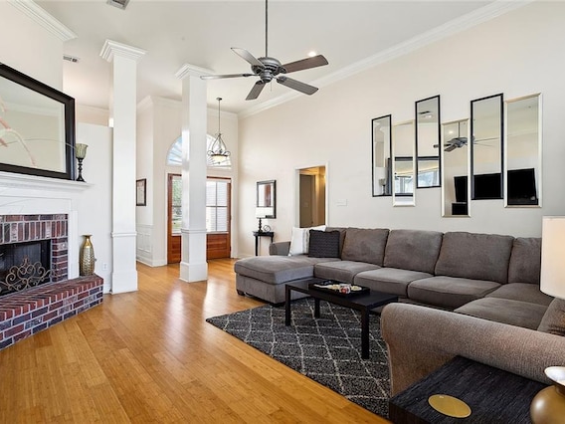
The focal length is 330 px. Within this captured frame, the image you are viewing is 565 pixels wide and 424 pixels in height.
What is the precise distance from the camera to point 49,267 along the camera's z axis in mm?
3847

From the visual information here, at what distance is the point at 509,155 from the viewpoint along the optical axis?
12.7ft

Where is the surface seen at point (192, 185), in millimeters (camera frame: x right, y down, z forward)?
(-1515, -442, 5506)

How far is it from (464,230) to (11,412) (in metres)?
4.63

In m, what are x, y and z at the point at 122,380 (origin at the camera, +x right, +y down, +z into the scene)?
(-1.13, 1.19, 2.30)

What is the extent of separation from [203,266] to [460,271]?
384 cm

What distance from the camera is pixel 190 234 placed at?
5.49 metres

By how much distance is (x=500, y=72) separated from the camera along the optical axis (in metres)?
3.95

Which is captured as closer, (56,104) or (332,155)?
(56,104)

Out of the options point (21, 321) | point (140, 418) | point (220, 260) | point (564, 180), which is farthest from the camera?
point (220, 260)

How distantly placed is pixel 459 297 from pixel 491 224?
1357 millimetres

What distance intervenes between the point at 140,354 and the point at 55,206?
7.38 ft

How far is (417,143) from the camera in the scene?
4.72 meters

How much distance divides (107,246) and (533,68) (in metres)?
5.72

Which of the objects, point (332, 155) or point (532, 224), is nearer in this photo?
point (532, 224)

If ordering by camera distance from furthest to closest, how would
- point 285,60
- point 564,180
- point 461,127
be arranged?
point 285,60 > point 461,127 > point 564,180

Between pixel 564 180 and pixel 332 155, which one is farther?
pixel 332 155

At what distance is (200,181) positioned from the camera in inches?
221

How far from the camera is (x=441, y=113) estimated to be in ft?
14.7

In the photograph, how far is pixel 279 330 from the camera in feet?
10.8

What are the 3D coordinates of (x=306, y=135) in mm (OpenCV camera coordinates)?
(462, -1463, 6399)

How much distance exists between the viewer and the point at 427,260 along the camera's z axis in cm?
405

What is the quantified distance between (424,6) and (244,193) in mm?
5248
